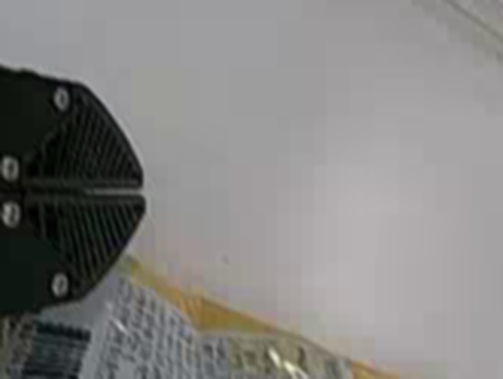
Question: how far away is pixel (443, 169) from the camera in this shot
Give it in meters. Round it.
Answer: 0.38 meters

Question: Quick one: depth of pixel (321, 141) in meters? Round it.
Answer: 0.33 meters

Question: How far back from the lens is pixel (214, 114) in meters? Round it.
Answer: 0.30 meters

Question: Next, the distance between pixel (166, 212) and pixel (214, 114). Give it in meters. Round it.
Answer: 0.06 meters

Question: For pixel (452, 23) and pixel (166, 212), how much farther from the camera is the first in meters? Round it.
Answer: 0.19 meters

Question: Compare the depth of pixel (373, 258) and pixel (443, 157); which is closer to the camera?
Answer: pixel (373, 258)

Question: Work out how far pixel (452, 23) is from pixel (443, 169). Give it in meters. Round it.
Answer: 0.14 meters

